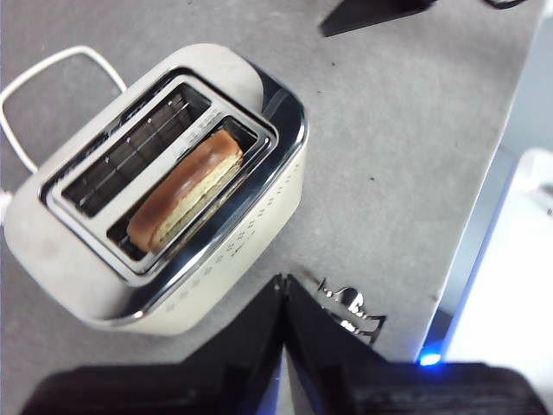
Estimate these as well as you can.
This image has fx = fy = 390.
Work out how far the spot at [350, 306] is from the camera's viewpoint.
about 463 mm
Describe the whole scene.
A cream and silver toaster sits on a grey surface, with a piece of bread in one of its two slots and a white cable behind it. A shiny metal object lies near the toaster, and dark gripper parts reach in from the bottom edge. Another dark object shows at the top, and a bright white area is on the right.
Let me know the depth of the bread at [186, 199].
about 279 mm
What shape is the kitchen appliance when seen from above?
It is a long oblong with rounded ends.
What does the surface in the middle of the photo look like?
It is a flat, plain grey surface.
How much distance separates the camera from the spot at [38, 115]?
about 546 mm
